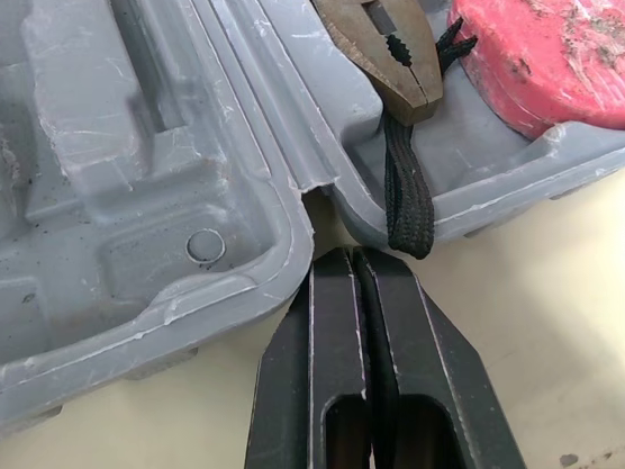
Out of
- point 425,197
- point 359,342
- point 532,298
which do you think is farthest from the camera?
point 532,298

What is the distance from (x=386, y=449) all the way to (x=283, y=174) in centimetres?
5.2

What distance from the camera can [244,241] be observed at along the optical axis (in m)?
0.098

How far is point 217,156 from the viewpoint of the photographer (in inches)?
3.89

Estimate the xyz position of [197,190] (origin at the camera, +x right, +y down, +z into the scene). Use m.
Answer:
(-0.027, -0.010, 0.102)

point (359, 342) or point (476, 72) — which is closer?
point (359, 342)

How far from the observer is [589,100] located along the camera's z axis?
96mm

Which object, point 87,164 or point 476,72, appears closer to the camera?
point 87,164

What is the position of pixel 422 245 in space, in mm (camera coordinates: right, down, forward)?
(20, 2, 81)

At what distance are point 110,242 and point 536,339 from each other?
3.91 inches

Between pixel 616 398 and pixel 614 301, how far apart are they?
0.91 inches

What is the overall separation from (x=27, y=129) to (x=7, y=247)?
0.099 ft

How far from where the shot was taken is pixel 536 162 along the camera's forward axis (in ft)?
0.304

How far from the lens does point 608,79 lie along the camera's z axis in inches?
3.95

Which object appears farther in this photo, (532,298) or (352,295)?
(532,298)

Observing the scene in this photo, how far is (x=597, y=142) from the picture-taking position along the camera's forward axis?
0.316ft

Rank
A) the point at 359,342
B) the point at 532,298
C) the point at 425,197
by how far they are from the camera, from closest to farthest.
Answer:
1. the point at 359,342
2. the point at 425,197
3. the point at 532,298

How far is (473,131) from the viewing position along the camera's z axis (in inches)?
4.50

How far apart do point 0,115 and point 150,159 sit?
42mm

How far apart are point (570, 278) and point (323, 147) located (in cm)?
7.0

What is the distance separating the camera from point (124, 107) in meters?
0.096

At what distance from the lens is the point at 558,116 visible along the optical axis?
10.1 cm

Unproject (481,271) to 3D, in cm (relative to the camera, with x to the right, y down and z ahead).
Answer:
(4.1, 0.9, 10.6)
